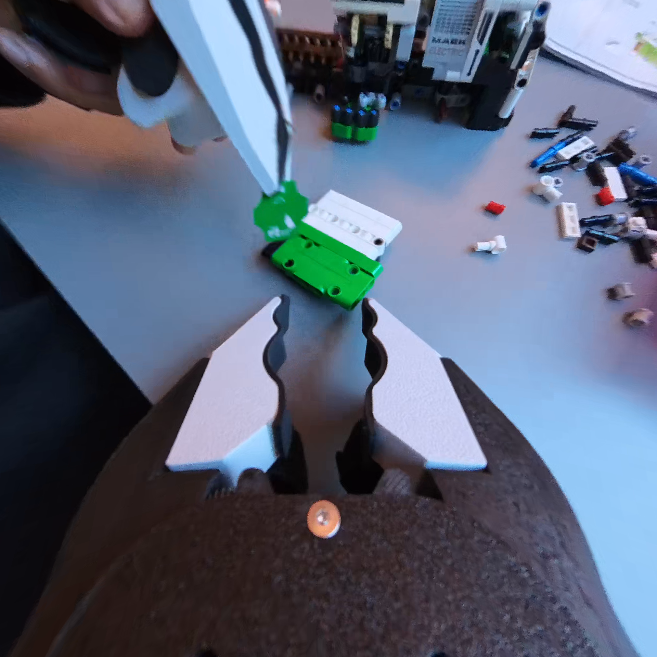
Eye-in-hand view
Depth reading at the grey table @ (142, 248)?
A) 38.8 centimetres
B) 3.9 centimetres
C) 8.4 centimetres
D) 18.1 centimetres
D
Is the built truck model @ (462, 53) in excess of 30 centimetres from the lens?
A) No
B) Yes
A
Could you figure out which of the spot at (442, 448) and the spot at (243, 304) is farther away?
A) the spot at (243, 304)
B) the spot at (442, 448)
A
